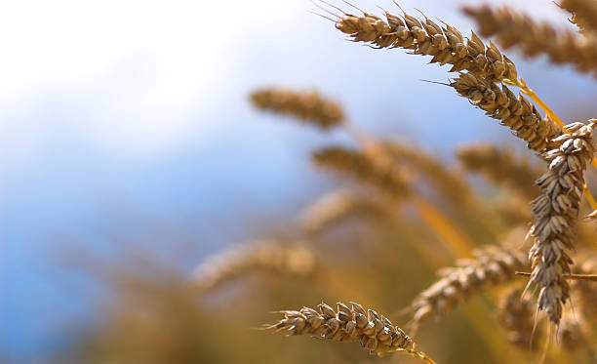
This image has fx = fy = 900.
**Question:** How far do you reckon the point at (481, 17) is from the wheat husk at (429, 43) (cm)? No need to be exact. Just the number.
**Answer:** 16

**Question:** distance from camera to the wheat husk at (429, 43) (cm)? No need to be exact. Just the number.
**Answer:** 40

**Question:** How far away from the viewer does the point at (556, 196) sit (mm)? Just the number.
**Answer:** 360

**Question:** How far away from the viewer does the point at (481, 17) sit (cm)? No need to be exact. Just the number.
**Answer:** 54

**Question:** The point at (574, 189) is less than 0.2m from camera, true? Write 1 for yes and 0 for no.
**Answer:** 0

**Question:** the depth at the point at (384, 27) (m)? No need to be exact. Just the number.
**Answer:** 0.39

